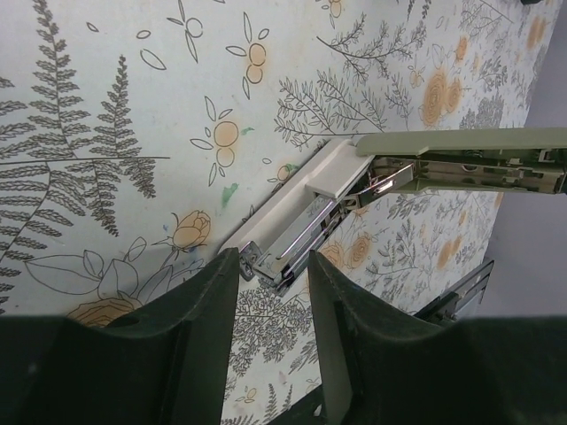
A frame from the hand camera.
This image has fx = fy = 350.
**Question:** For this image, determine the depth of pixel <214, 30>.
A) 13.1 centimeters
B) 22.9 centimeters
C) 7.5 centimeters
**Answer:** A

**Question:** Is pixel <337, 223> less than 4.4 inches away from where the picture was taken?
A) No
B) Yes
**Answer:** A

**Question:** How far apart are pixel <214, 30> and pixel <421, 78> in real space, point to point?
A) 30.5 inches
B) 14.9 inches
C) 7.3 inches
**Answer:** C

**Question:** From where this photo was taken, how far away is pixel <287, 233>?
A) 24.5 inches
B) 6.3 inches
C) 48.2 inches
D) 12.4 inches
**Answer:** B

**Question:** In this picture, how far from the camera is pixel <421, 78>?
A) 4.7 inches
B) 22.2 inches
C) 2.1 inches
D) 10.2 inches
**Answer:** D

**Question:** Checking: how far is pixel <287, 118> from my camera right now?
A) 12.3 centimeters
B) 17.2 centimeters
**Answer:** B

